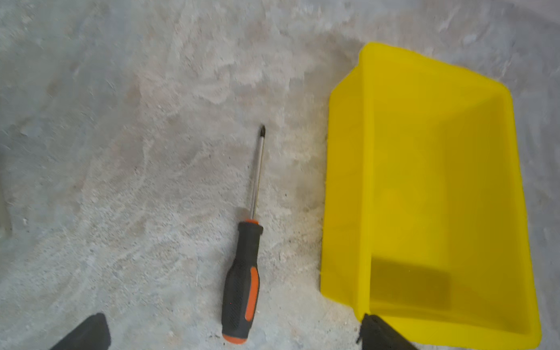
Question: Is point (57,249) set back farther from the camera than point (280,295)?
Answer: No.

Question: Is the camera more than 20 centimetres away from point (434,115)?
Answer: Yes.

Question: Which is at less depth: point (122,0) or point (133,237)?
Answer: Point (133,237).

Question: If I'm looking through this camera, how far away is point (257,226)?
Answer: Approximately 25.3 centimetres.

